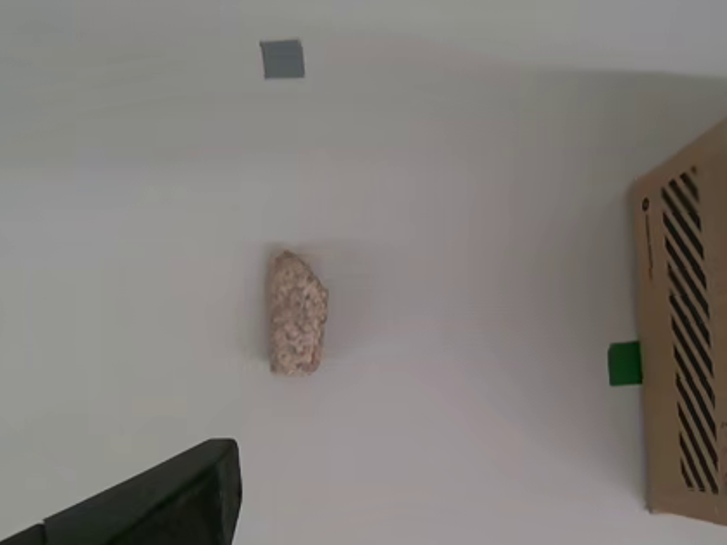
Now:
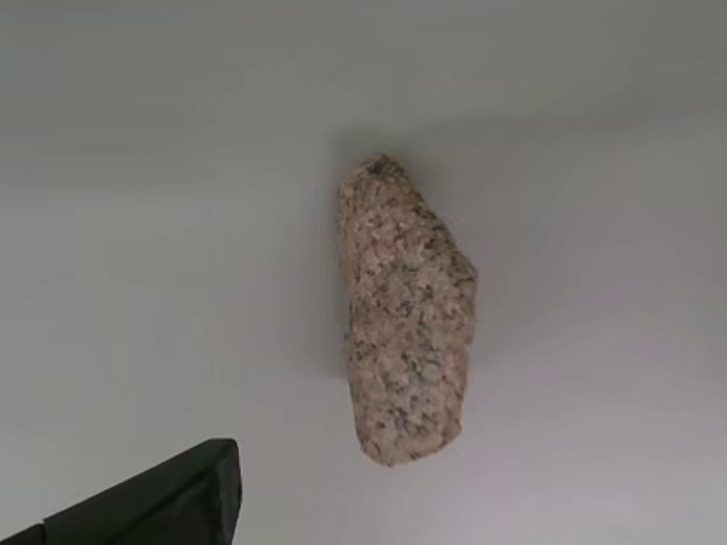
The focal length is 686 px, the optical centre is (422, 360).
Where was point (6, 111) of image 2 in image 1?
[123, 228]
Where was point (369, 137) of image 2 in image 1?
[283, 248]
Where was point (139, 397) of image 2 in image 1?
[163, 360]
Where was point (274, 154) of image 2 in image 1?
[241, 253]
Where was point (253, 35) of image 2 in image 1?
[237, 206]
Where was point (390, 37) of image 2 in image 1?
[294, 210]
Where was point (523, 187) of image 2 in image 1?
[350, 271]
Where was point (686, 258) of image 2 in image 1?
[422, 304]
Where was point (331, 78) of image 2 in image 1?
[268, 224]
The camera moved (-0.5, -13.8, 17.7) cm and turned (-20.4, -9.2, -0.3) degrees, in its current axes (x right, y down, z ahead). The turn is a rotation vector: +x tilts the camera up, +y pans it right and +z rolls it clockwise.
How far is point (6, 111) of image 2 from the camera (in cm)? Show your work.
Same point in image 1: (123, 228)
Lens distortion: small
With the camera's turn undone = (123, 228) rotated by (20.4, 9.2, 0.3) degrees = (216, -41)
Parallax in x = 216 - 6 = 210 px
Pixels from centre = 216 - 422 = -206 px
Depth = (focal length × move right - pixels from centre × move ahead) / parallax = (686 × (-0.5) - (-206) × 17.7) / 210 = (-343 - (-3646.2)) / 210 = 3303.2 / 210 = 15.7 cm
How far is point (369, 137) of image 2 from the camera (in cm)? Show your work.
Same point in image 1: (283, 248)
Lens distortion: small
With the camera's turn undone = (283, 248) rotated by (20.4, 9.2, 0.3) degrees = (387, -26)
Parallax in y = -26 - 137 = -163 px
Pixels from centre = -26 - 360 = -386 px
Depth = (focal length × move down - pixels from centre × move ahead) / parallax = (686 × (-13.8) - (-386) × 17.7) / (-163) = (-9466.8 - (-6832.2)) / (-163) = -2634.6 / (-163) = 16.2 cm
